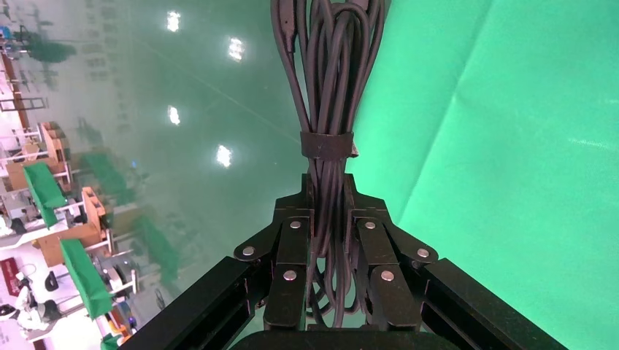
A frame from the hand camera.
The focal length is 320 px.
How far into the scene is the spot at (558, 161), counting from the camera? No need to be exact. 32 centimeters
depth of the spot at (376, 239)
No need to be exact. 11 centimeters
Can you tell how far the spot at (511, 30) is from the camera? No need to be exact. 32 centimeters
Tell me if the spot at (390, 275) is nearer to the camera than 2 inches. No
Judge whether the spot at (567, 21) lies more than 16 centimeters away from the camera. Yes
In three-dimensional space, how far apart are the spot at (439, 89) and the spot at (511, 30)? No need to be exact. 9 centimeters
